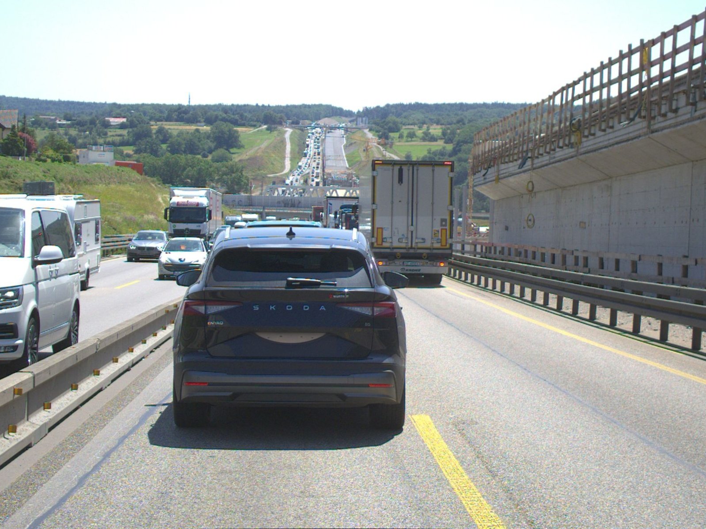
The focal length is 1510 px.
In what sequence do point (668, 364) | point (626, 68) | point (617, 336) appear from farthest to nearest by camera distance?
point (626, 68), point (617, 336), point (668, 364)

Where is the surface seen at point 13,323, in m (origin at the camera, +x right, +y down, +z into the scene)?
(-3.58, 0.62, 15.87)

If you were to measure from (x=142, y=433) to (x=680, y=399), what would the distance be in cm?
572

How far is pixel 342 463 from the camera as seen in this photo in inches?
404

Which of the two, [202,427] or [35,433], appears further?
[202,427]

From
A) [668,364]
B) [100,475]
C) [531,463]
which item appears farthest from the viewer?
[668,364]

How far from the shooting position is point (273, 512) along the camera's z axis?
845 centimetres

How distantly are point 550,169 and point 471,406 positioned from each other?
42.1 meters

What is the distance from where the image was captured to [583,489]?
31.3ft

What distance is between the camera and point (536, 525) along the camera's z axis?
8196 mm

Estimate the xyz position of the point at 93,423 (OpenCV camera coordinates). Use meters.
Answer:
(-2.11, 1.28, 12.26)

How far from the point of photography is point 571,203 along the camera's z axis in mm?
57635

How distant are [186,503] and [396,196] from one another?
39.2 meters

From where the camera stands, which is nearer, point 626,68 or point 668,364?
point 668,364

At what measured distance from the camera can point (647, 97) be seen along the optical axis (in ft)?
128

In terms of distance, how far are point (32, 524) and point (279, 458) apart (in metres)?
2.69

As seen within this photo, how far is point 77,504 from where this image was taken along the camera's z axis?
8.56m

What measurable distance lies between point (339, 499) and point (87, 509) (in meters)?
1.50

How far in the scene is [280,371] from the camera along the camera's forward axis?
10.8 meters

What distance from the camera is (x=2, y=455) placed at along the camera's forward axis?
31.2 ft

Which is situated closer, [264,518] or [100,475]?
[264,518]

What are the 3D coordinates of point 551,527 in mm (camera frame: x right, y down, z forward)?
(1062, 1398, 8104)

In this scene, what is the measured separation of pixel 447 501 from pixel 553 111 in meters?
47.3
